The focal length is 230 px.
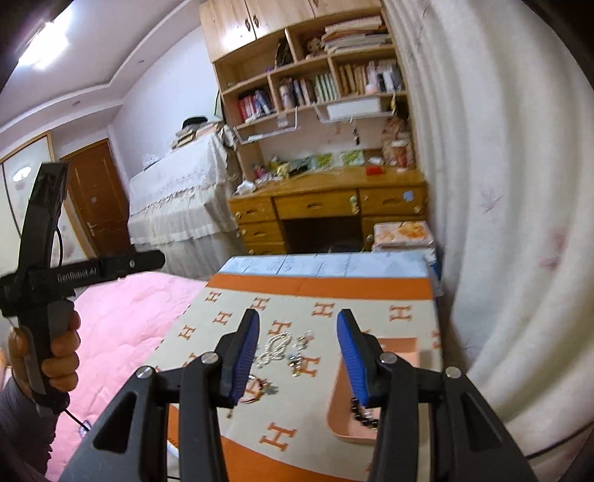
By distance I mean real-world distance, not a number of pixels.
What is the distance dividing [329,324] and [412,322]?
0.175 m

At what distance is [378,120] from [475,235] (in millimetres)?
1280

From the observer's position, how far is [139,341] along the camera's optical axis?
723 millimetres

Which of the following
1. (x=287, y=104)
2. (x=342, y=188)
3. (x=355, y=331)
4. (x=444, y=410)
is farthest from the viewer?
(x=287, y=104)

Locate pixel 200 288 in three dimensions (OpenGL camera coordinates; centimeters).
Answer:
(-44.2, -14.9, -95.5)

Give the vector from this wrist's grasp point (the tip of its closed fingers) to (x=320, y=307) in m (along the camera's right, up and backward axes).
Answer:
(0.051, -0.085, -0.385)

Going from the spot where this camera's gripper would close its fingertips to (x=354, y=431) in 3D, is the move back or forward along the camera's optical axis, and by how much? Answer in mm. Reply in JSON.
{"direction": "forward", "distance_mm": 128}

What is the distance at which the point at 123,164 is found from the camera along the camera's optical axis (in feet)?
7.910

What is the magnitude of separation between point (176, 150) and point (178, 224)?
65.0cm

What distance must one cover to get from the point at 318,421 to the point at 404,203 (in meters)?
1.024

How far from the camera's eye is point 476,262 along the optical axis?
0.340m

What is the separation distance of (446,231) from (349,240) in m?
0.692

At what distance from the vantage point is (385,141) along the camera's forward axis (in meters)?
1.253

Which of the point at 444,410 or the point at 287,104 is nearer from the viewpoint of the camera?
the point at 444,410

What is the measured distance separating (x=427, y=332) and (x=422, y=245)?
526mm

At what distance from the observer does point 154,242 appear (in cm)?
184.8

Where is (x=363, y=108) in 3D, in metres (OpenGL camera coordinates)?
(0.356, 0.802, -1.017)

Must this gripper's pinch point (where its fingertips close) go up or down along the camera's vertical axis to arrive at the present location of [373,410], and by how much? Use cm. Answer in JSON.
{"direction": "down", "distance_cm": 20.1}

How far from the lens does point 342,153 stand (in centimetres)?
149.9

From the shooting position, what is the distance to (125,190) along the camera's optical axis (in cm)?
264.8

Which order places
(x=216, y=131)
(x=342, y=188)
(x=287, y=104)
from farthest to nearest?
(x=216, y=131) → (x=287, y=104) → (x=342, y=188)

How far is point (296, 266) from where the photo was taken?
689mm

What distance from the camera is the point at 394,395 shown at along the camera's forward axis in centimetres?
5.8

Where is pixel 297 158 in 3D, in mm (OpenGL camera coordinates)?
(-3, 744, -1633)

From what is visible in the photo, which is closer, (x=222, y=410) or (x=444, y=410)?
(x=444, y=410)

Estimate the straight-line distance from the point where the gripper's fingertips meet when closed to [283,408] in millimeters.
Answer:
294

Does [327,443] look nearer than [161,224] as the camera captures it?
Yes
